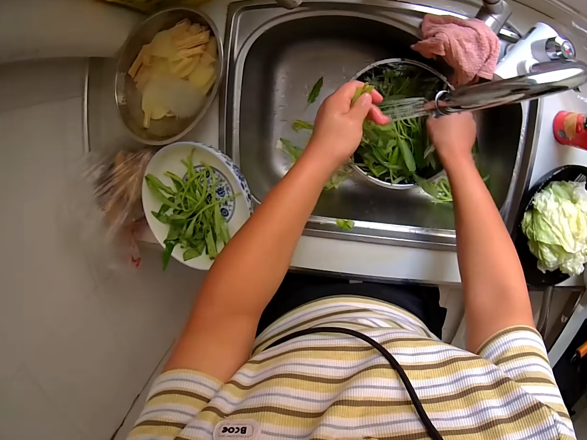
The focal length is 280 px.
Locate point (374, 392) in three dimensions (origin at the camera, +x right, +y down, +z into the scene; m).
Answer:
(0.061, 0.139, 0.191)

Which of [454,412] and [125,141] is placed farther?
[125,141]

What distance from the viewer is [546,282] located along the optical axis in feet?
1.367

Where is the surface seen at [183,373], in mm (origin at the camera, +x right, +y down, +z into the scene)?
(-107, 140, 223)

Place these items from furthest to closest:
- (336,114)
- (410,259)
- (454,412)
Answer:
1. (410,259)
2. (336,114)
3. (454,412)

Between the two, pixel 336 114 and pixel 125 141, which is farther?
pixel 125 141

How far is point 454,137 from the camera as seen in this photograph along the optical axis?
364 millimetres

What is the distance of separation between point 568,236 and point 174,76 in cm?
73.4

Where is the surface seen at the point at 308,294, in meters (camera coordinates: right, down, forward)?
(0.026, 0.134, 0.504)

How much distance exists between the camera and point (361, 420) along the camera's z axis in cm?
17.3

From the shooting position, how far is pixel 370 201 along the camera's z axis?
23.45 inches

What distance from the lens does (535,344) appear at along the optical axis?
0.579 feet

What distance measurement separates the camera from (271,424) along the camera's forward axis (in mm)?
171

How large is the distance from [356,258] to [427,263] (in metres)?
0.138

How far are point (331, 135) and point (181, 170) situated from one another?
0.332m

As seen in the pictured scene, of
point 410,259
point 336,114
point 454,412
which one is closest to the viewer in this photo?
point 454,412

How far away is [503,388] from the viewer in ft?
0.475

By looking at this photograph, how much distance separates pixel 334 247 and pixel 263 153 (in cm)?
27.1

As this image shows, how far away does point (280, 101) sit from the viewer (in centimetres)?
60.4

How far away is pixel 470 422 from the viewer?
0.139m

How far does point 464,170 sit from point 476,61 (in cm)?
16.6

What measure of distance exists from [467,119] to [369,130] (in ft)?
0.529
